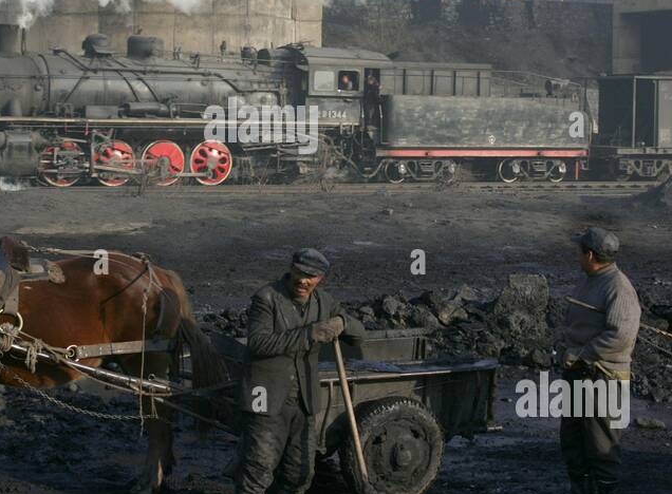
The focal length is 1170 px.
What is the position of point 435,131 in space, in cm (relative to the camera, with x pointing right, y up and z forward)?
(268, 313, 3162)

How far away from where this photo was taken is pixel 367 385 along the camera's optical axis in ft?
23.9

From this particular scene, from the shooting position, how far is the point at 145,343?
24.7 feet

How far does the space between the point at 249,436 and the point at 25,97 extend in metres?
21.7

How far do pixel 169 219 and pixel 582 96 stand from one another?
19.2 meters

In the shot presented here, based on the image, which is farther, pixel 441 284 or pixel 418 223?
pixel 418 223

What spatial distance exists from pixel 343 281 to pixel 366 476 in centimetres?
913

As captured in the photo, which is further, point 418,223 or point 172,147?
point 172,147

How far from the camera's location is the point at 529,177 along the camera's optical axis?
33583 mm

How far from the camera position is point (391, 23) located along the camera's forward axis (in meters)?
49.9

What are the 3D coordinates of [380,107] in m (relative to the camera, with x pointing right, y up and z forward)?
(1.19, 3.73, 31.11)

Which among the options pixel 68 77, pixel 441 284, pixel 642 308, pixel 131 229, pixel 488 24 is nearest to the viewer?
pixel 642 308

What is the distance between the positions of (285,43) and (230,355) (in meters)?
31.4

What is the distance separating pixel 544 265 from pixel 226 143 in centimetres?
1292

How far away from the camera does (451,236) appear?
19.9 meters

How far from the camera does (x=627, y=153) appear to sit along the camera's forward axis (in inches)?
1356

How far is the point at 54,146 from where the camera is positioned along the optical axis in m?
26.6

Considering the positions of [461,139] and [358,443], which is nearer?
[358,443]

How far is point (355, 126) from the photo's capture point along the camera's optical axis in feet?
102

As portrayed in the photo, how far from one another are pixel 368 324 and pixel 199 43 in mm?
26094

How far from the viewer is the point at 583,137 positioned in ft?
111

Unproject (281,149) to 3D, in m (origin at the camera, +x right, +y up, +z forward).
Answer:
(-1.41, 2.53, 30.08)

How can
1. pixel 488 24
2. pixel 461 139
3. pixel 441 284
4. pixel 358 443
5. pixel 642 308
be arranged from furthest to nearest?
1. pixel 488 24
2. pixel 461 139
3. pixel 441 284
4. pixel 642 308
5. pixel 358 443
